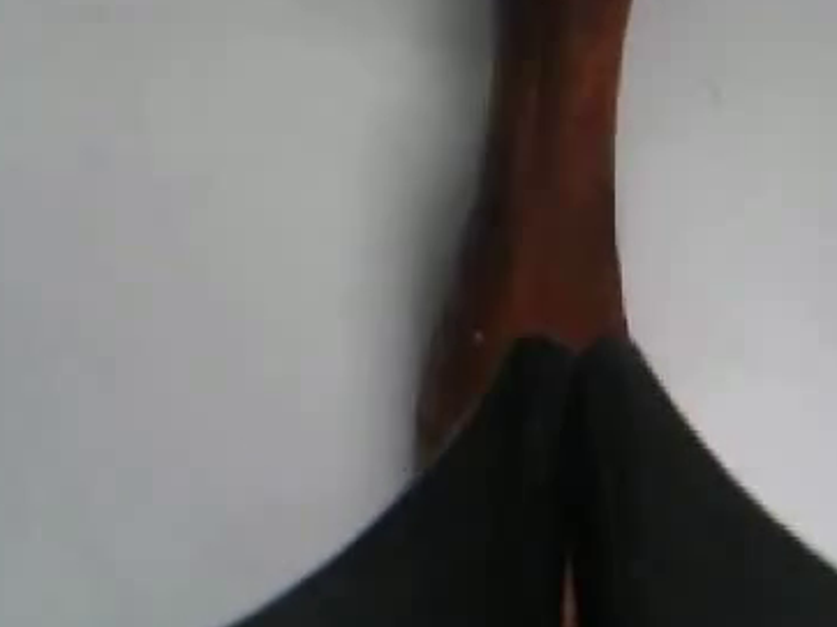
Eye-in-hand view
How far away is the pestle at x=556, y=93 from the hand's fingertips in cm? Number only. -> 4.5
